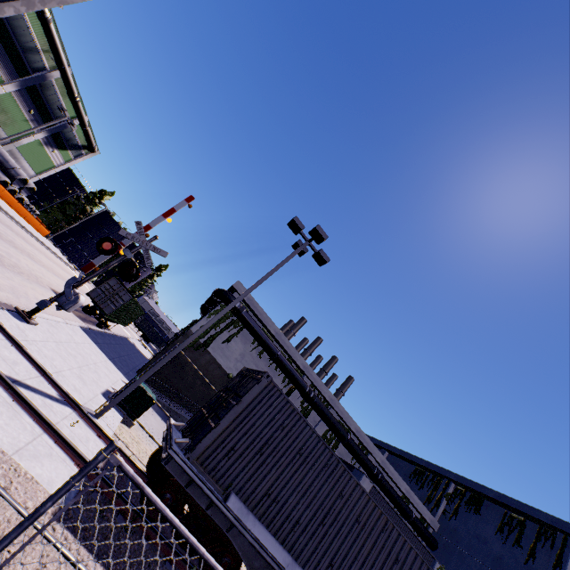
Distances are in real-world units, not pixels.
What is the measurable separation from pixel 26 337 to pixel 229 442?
6.98 metres

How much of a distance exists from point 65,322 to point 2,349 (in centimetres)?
828

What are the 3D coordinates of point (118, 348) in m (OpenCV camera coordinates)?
(-13.40, 5.14, 23.00)

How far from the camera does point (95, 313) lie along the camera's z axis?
78.0 ft

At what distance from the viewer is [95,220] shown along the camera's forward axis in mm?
64438

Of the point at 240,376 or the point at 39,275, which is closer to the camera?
the point at 240,376

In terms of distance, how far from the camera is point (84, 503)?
210 inches

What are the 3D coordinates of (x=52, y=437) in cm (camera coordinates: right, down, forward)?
(-471, 310, 579)

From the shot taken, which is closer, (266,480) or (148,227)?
(266,480)

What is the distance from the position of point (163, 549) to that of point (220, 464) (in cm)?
190

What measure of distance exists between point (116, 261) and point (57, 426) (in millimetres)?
6401

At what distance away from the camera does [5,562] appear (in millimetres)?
1503

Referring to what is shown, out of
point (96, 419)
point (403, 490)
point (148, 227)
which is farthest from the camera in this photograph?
point (403, 490)

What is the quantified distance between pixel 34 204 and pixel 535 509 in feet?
302

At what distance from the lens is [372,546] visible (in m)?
7.70

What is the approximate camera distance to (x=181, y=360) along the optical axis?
23.1m

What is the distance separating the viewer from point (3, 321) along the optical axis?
7938 millimetres

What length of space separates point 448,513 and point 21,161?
68461mm

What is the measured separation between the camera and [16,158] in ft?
130

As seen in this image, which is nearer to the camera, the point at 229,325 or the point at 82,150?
the point at 229,325

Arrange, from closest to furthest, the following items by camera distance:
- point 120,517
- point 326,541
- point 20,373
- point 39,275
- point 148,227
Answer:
1. point 120,517
2. point 20,373
3. point 326,541
4. point 148,227
5. point 39,275

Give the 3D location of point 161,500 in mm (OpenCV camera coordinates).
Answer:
(-2651, 4622, 6125)

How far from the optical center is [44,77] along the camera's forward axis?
33.2 m
